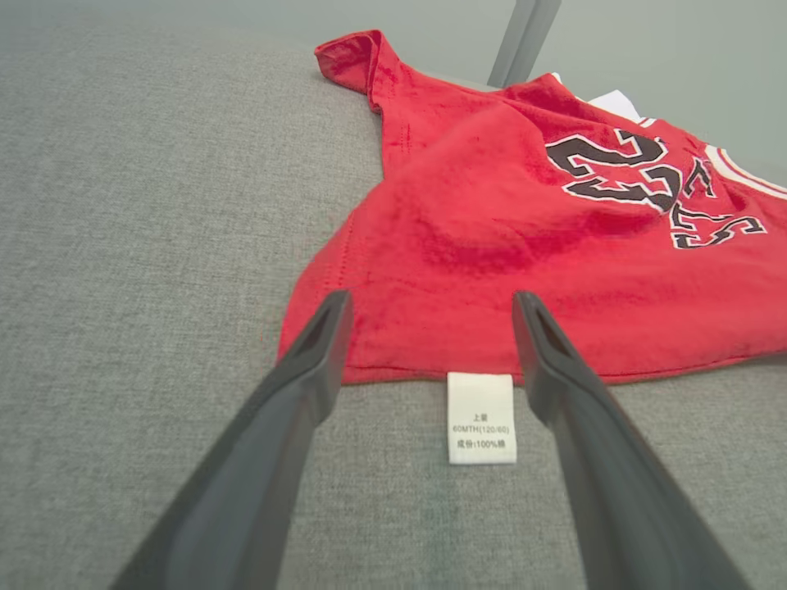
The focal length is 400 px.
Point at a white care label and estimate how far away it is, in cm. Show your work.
Pixel: (479, 418)
Edge pixels: (480, 375), (482, 464)
Apparent span = √((482 − 480)² + (464 − 375)²) = 89 px
True span ≈ 3.1 cm
Distance = focal length × true span ÷ apparent span = 400 × 3.1 ÷ 89 = 13.9 cm
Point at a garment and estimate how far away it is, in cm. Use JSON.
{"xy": [552, 229], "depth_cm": 20.4}
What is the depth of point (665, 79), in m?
0.739
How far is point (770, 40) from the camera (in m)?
0.703
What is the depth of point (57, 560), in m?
0.096
